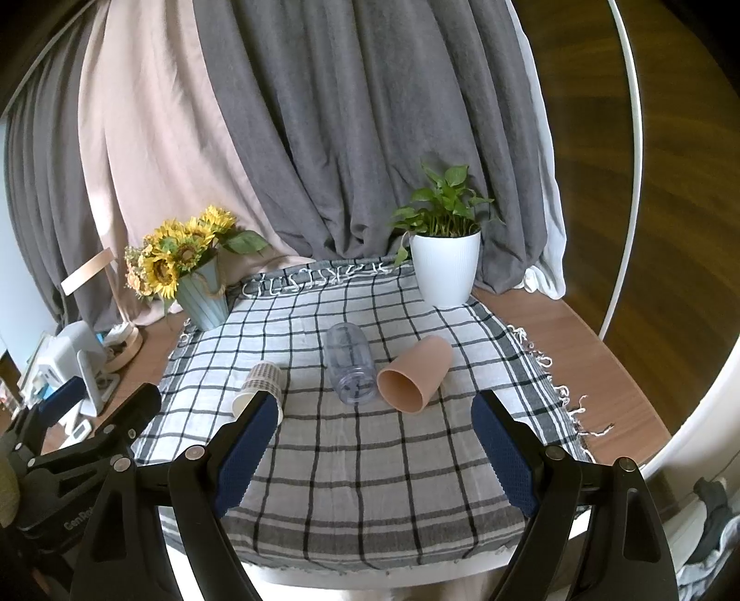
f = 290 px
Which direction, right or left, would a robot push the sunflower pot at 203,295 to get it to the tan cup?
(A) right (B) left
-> (A)
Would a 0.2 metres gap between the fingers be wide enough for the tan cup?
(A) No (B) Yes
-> (B)
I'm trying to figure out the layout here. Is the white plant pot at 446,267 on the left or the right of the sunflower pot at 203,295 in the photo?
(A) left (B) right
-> (B)
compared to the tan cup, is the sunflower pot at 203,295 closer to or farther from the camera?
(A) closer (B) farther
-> (B)
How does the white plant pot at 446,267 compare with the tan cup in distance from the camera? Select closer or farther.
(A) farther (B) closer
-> (A)
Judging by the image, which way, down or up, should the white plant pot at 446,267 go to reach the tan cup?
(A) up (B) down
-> (B)
